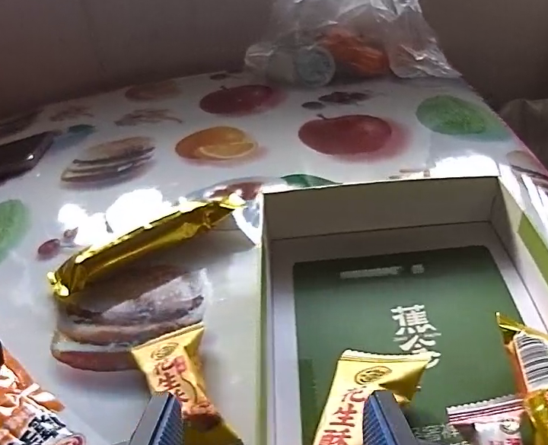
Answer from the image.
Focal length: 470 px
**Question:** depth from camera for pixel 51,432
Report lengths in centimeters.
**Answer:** In this image, the depth of pixel 51,432 is roughly 19.3 cm.

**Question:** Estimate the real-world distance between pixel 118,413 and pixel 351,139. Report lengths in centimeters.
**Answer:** Pixel 118,413 and pixel 351,139 sit about 29.3 cm from each other.

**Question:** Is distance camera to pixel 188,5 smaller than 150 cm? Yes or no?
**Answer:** Yes

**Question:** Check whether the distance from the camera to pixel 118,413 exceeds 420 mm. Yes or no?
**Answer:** No

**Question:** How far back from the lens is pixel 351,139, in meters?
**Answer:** Along the camera's viewing axis, pixel 351,139 is 0.401 m out.

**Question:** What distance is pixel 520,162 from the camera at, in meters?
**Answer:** The depth of pixel 520,162 is 0.340 m.

